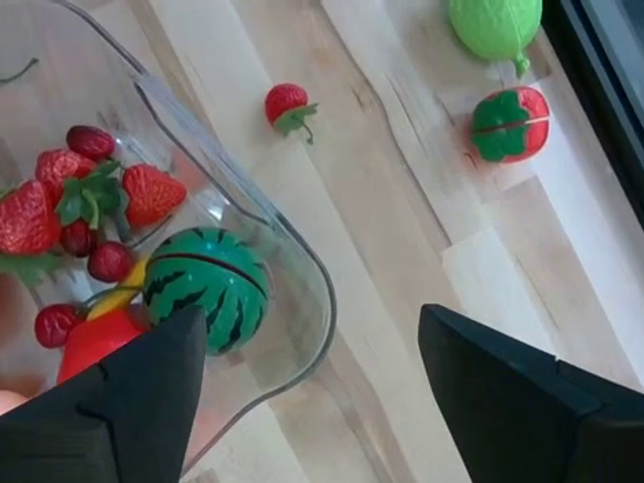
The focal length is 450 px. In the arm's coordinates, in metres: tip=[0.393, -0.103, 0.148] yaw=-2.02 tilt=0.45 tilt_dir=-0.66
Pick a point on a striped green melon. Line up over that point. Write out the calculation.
Striped green melon: pixel (206, 271)
Spot straight below the gripper: (274, 300)
Offset right in the picture ~ -0.035 m
Offset up in the picture ~ 0.015 m
Picture right, in the arm's axes = (cos(yaw), sin(yaw)) = (cos(-2.02), sin(-2.02)) = (-0.434, -0.901)
Picture up, in the arm's axes = (-sin(yaw), cos(yaw)) = (0.901, -0.434)
Move = offset right * picture right + offset up * picture up = -0.035 * (-0.434, -0.901) + 0.015 * (0.901, -0.434) = (0.029, 0.025) m
New position = tip + move = (0.393, -0.103) + (0.029, 0.025) = (0.422, -0.078) m
Distance to move = sqrt(0.029**2 + 0.025**2) = 0.038 m
Lined up to begin with (within 0.02 m)? 0.038 >= 0.02, so no
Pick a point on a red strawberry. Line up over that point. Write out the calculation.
Red strawberry: pixel (156, 192)
Spot straight below the gripper: (274, 300)
Offset right in the picture ~ -0.063 m
Offset up in the picture ~ 0.056 m
Picture right, in the arm's axes = (cos(yaw), sin(yaw)) = (cos(-2.02), sin(-2.02)) = (-0.434, -0.901)
Picture up, in the arm's axes = (-sin(yaw), cos(yaw)) = (0.901, -0.434)
Move = offset right * picture right + offset up * picture up = -0.063 * (-0.434, -0.901) + 0.056 * (0.901, -0.434) = (0.078, 0.032) m
New position = tip + move = (0.393, -0.103) + (0.078, 0.032) = (0.471, -0.071) m
Distance to move = sqrt(0.078**2 + 0.032**2) = 0.084 m
Lined up to begin with (within 0.02 m)? 0.084 >= 0.02, so no
